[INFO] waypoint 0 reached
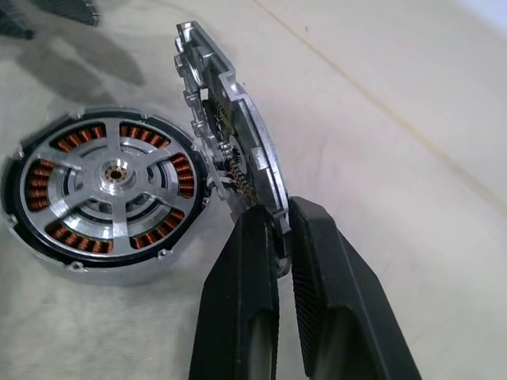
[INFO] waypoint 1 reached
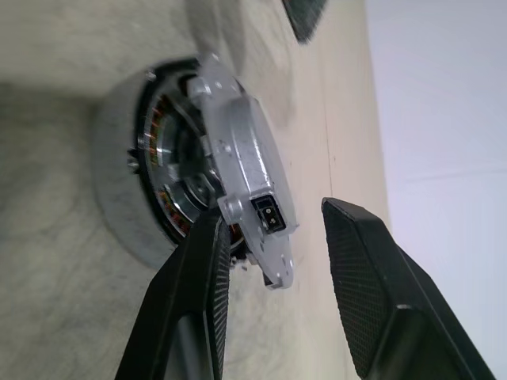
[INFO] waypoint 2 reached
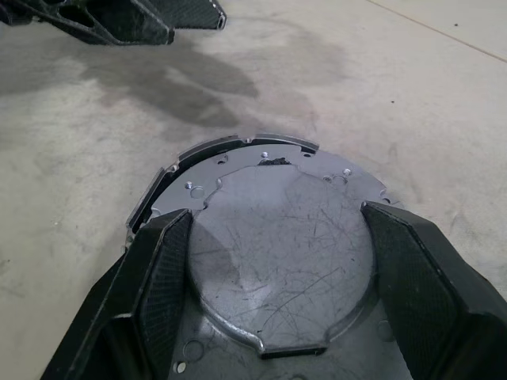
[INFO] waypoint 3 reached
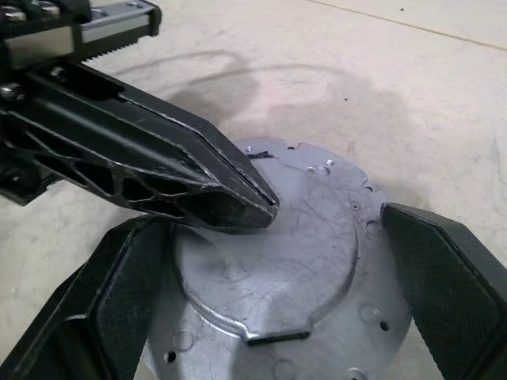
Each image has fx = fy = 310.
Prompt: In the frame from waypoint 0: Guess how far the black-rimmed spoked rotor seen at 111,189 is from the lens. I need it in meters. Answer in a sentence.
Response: It's 0.143 metres away.

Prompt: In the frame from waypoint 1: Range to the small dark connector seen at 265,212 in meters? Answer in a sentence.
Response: The depth is 0.100 metres.

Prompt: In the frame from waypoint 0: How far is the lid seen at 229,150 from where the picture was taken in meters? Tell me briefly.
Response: 0.111 metres from the camera.

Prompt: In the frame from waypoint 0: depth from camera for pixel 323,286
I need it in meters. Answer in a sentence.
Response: The depth is 0.062 metres.

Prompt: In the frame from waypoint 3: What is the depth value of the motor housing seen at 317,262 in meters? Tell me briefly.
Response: Looks like 0.087 metres.

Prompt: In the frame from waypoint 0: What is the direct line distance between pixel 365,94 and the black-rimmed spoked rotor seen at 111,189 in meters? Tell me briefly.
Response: Straight line: 0.236 metres.

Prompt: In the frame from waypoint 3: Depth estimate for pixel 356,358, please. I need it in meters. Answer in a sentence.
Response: It's about 0.076 metres away.

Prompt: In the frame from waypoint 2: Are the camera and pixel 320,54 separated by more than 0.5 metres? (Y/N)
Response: N.

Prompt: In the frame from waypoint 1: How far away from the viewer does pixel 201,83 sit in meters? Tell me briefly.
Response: About 0.098 metres.

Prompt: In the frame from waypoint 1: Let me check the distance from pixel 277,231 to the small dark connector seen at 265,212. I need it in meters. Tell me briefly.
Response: Roughly 0.015 metres in a straight line.

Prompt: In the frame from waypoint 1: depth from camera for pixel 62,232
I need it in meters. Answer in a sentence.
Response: Pixel 62,232 sits about 0.099 metres away.

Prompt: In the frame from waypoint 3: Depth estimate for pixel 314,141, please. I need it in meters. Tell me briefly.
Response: Somewhere near 0.156 metres.

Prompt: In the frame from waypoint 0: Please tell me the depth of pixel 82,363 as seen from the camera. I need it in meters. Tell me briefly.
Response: Maybe 0.133 metres.

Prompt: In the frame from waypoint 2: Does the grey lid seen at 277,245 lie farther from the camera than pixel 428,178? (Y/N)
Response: N.

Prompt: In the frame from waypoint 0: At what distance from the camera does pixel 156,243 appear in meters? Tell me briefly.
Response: Maybe 0.135 metres.

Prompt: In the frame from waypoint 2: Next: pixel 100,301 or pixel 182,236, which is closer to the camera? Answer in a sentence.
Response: That's pixel 100,301.

